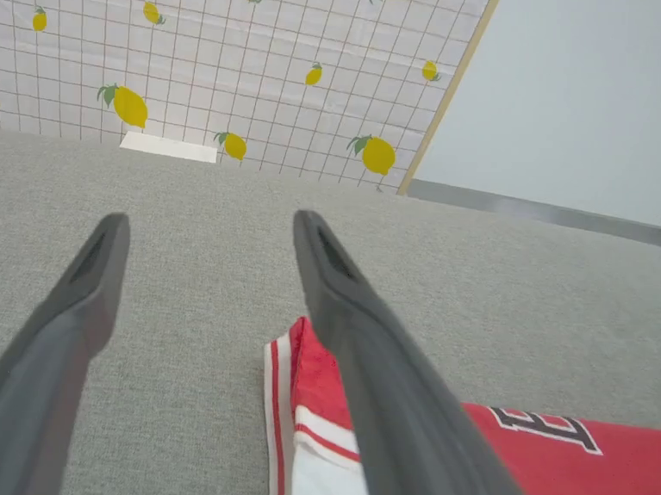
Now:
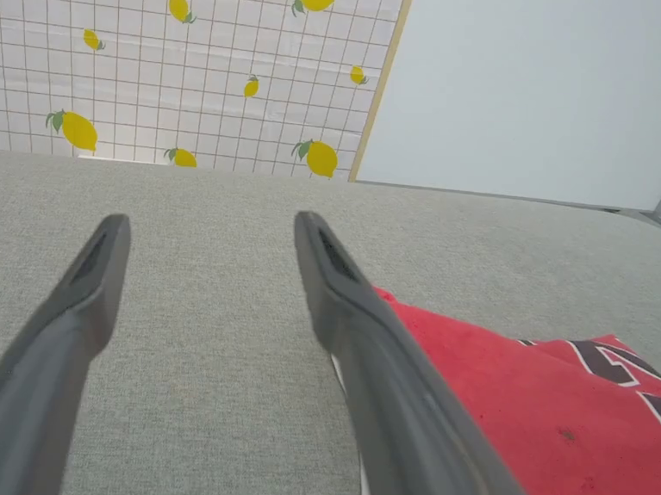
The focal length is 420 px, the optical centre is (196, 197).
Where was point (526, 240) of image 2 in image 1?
[618, 291]
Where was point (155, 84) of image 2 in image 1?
[213, 65]
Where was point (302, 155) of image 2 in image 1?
[357, 150]
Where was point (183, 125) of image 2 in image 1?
[238, 109]
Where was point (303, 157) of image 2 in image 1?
[359, 153]
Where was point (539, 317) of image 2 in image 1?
[638, 391]
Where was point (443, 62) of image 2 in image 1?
[521, 61]
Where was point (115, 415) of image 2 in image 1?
[212, 481]
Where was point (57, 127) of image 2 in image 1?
[108, 101]
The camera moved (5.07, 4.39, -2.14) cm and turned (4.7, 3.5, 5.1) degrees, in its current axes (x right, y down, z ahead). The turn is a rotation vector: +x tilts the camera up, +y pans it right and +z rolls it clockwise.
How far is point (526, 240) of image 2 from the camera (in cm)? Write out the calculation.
In image 1: (618, 291)
Lens distortion: too large to triangulate
Estimated depth ≈ 42.8 cm
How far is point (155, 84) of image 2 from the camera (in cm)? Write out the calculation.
In image 1: (213, 65)
Lens distortion: small
With the camera's turn undone = (213, 65) rotated by (-4.7, -3.5, -5.1) degrees = (177, 102)
Disparity in x = 177 − 155 = 22 px
Pixels from centre = 177 − 196 = -19 px
Depth = (focal length × move right − pixels from centre × move ahead) / disparity = (420 × 5.07 − (-19) × (-2.14)) / 22 = (2129.4 − 40.66) / 22 = 2088.74 / 22 = 94.9 cm
